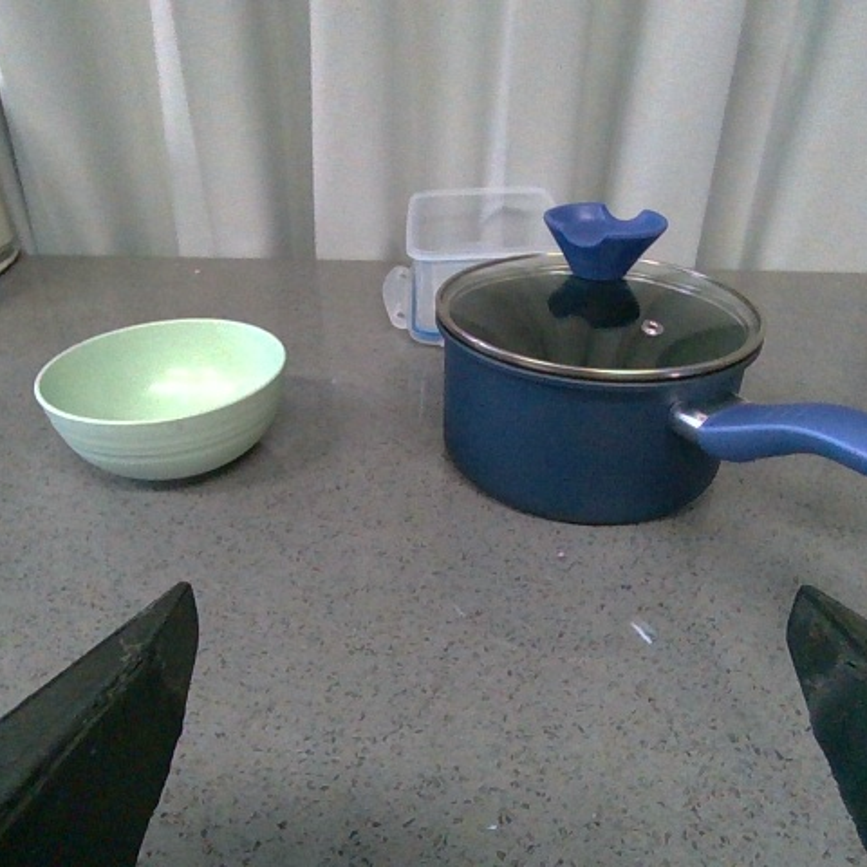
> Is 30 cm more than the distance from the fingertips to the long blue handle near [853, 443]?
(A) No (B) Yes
(B) Yes
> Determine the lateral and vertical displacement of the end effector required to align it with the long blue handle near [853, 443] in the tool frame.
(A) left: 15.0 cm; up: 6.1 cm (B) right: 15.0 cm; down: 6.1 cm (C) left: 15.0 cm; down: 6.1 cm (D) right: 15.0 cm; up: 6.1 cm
(B) right: 15.0 cm; down: 6.1 cm
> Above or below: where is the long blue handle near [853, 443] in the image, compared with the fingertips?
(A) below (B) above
(B) above
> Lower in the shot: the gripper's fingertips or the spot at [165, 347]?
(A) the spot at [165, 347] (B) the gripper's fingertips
(B) the gripper's fingertips
